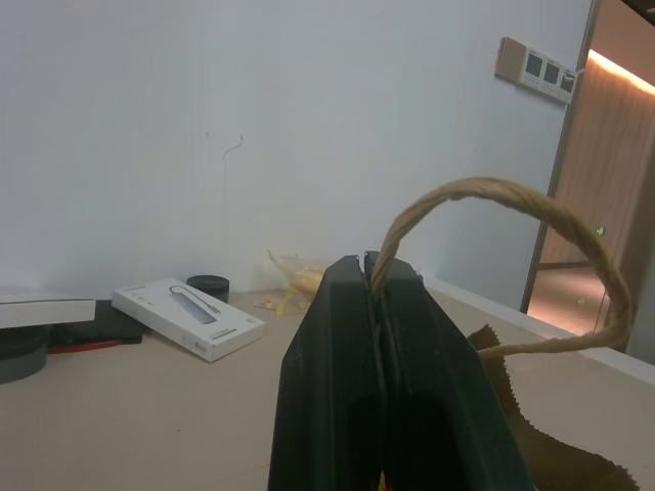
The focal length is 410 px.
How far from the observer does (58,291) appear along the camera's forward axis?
21.46 inches

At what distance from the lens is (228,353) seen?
0.486 meters

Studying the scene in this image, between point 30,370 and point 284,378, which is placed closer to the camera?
point 284,378

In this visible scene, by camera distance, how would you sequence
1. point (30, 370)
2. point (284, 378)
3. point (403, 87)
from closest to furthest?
1. point (284, 378)
2. point (30, 370)
3. point (403, 87)

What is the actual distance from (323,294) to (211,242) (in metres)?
0.610

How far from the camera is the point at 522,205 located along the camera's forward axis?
6.6cm

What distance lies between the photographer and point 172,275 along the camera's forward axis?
62.9 centimetres

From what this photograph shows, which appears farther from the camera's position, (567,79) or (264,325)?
(567,79)

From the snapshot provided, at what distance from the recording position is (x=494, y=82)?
3.132 feet

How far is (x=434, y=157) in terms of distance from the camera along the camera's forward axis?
89.3cm

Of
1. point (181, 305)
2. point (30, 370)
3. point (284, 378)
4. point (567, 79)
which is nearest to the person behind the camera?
point (284, 378)

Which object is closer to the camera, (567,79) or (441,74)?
(441,74)

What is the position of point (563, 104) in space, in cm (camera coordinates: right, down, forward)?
(67.5, -40.0, 114.6)

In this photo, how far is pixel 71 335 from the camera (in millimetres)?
455

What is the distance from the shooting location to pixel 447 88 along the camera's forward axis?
874 millimetres

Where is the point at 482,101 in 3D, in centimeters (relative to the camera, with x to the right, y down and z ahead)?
(36.4, -33.5, 94.5)

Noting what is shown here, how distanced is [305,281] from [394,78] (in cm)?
44.8

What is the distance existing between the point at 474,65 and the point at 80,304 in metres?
0.894

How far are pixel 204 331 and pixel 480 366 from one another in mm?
455

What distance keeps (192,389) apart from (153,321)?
12.8 centimetres

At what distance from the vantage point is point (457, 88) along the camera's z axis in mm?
891

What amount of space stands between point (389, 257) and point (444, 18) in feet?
3.022

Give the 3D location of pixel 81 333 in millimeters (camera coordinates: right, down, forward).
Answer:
(-282, 103, 459)
